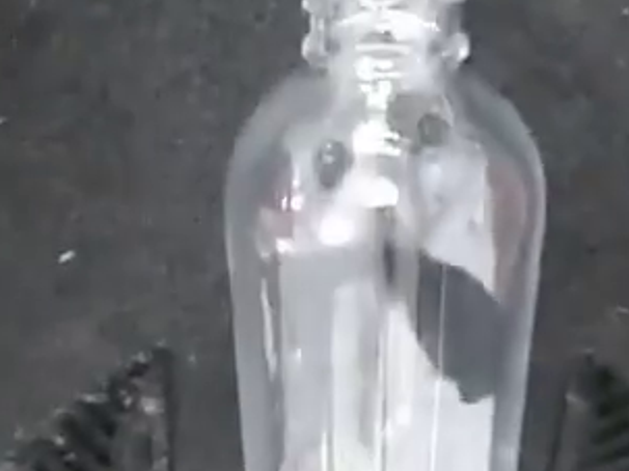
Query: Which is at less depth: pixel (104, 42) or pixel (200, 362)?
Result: Pixel (104, 42)
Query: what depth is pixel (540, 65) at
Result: 13.4 centimetres
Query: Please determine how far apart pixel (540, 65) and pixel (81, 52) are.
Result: 6.5 centimetres
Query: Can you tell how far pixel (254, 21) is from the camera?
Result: 13.1 centimetres
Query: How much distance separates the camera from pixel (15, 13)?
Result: 13.1 centimetres
